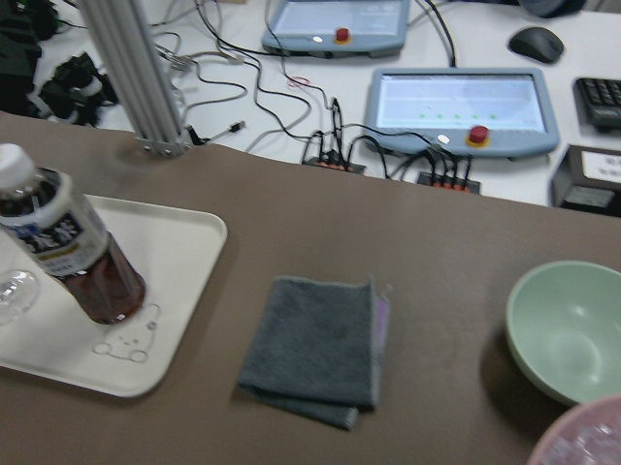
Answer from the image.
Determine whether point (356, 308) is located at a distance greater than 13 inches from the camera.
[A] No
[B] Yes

B

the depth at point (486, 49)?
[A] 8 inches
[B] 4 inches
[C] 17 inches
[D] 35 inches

D

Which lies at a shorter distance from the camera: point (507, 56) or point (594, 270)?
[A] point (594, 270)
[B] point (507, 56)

A

